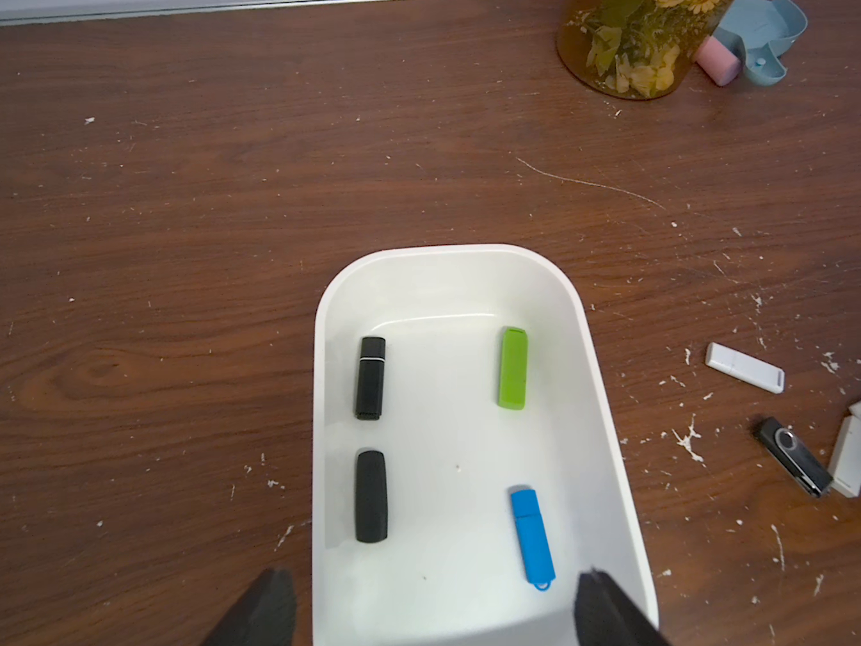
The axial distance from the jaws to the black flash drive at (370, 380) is 18.8cm.
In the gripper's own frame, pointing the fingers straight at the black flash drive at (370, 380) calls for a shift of 4.6cm left and 7.9cm down.
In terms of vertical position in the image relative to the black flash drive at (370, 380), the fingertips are further down.
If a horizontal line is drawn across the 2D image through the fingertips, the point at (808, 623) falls below it.
